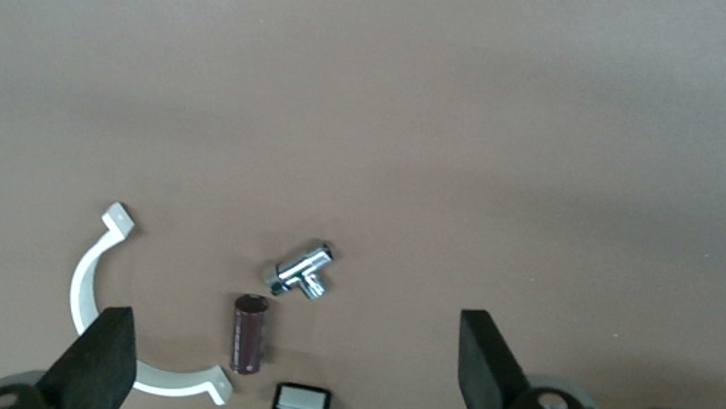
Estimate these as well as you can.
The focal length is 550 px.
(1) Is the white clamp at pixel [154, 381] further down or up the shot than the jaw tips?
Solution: down
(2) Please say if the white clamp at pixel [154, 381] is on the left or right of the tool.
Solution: left
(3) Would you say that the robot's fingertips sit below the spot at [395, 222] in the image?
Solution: yes
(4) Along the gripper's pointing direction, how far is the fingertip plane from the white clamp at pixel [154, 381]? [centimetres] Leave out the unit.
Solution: 31.8
